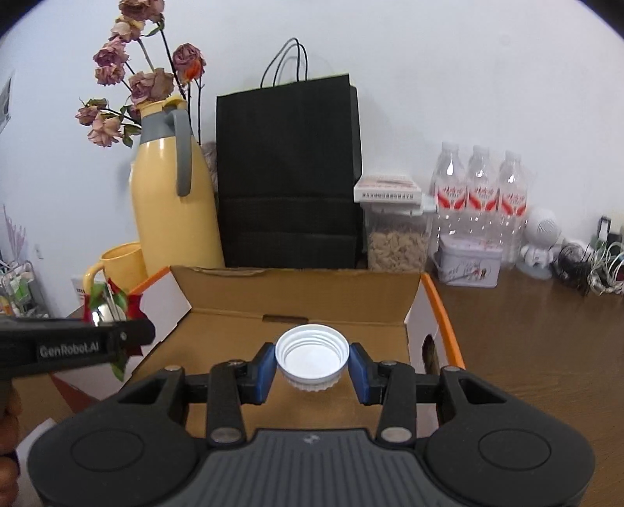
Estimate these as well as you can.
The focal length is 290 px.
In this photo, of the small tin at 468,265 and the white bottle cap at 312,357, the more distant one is the small tin.
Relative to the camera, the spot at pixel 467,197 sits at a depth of 0.445 meters.
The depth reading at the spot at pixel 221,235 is 0.534 meters.
